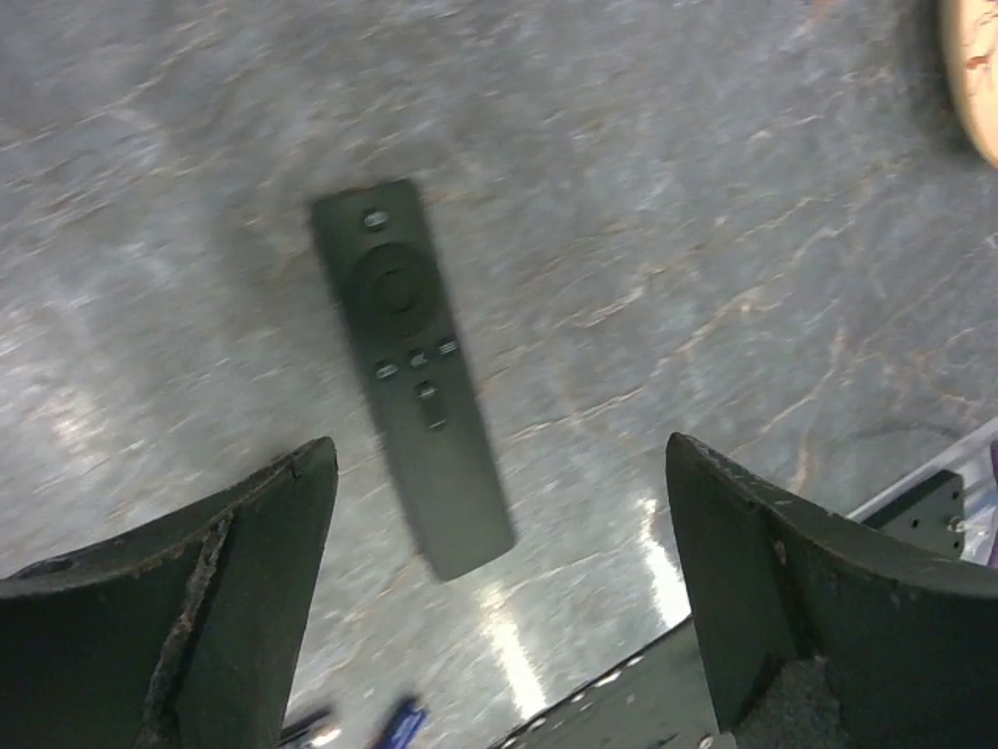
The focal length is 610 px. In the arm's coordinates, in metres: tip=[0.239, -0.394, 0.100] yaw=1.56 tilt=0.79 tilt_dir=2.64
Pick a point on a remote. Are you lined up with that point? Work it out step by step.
Remote: at (371, 233)
Spot straight below the gripper: (409, 393)
Error right in the picture: about -0.011 m
Error up in the picture: about 0.056 m
Picture right, in the arm's axes = (cos(yaw), sin(yaw)) = (cos(1.56), sin(1.56)) = (0.011, 1.000)
Picture up, in the arm's axes = (-sin(yaw), cos(yaw)) = (-1.000, 0.011)
Move = error right * picture right + error up * picture up = -0.011 * (0.011, 1.000) + 0.056 * (-1.000, 0.011) = (-0.056, -0.010) m
Goal = tip + move = (0.239, -0.394) + (-0.056, -0.010) = (0.183, -0.404) m
Distance to move = sqrt((-0.056)^2 + (-0.010)^2) = 0.057 m
Lined up (within 0.02 m)? 0.057 >= 0.02, so no
